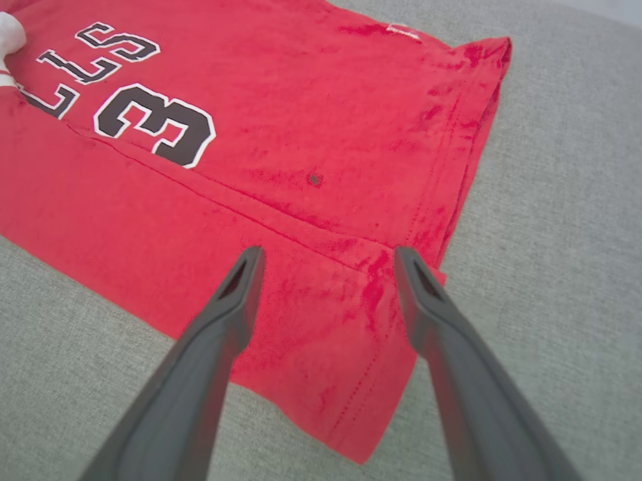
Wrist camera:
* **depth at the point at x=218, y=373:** 7.2 cm
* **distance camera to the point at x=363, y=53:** 22.8 cm
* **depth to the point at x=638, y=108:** 21.7 cm
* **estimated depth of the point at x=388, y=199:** 18.5 cm
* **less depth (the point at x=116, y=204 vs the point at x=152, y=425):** the point at x=152, y=425
